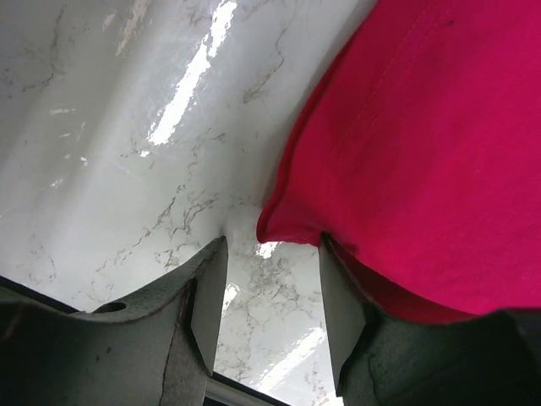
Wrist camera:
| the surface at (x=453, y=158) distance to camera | 13 centimetres |
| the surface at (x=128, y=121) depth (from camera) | 13 centimetres |
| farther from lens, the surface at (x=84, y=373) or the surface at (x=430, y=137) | the surface at (x=430, y=137) |
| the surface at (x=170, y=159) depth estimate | 13 centimetres |
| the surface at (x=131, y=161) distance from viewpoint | 14 centimetres |
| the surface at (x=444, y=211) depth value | 14 centimetres |
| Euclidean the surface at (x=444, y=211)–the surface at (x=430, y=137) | 4 centimetres |
